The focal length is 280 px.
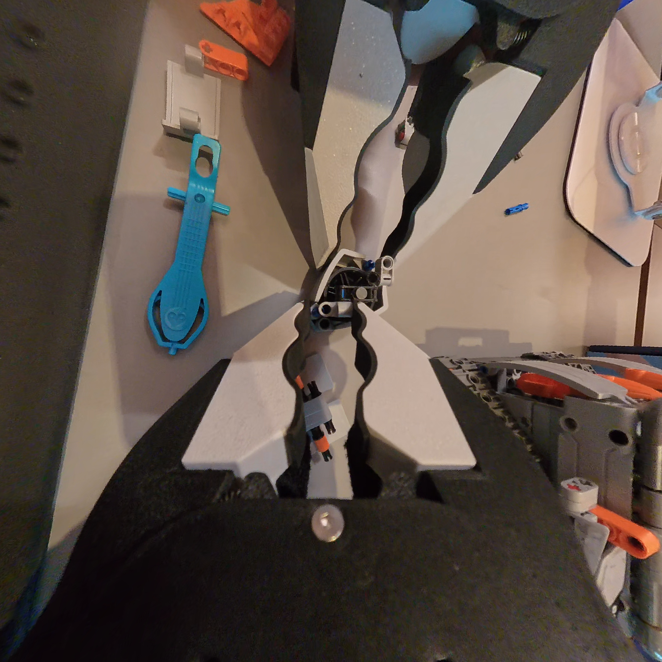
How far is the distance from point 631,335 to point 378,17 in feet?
1.38

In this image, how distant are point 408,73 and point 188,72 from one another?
0.375ft

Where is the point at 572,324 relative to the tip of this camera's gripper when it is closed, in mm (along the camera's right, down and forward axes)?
(238, 8, 122)

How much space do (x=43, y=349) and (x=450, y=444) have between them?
0.488ft

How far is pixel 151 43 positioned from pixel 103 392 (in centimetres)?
16.8

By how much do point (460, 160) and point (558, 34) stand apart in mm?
40

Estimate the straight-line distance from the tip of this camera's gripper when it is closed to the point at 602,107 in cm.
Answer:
37.0

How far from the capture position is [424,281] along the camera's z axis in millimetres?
202

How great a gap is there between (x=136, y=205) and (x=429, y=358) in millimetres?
149

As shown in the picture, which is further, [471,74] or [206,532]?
[471,74]

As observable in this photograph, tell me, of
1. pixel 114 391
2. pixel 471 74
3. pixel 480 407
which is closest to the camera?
pixel 480 407

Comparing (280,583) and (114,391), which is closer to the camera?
(280,583)

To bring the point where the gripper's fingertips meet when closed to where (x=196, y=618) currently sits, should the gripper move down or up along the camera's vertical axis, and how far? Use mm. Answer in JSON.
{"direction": "down", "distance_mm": 55}

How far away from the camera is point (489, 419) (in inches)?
2.88

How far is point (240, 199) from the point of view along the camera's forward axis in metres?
0.15

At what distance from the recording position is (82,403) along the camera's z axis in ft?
0.41

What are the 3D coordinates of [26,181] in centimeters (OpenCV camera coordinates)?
(-11.3, -5.6, 10.3)

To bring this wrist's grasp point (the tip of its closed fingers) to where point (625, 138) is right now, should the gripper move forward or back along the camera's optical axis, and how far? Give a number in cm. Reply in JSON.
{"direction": "forward", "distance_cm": 13.2}

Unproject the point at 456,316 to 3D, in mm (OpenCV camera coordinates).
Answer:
(97, -11, 215)

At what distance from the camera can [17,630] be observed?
0.11 meters

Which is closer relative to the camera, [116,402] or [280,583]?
[280,583]

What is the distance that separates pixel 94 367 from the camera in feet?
0.42

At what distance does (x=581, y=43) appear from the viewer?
0.09m

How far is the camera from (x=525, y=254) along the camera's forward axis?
245mm

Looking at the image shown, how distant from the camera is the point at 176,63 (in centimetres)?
13.8

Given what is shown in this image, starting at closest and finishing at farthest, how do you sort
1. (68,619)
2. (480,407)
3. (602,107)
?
(68,619) < (480,407) < (602,107)

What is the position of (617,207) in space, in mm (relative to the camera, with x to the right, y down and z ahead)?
(306, -132, 297)
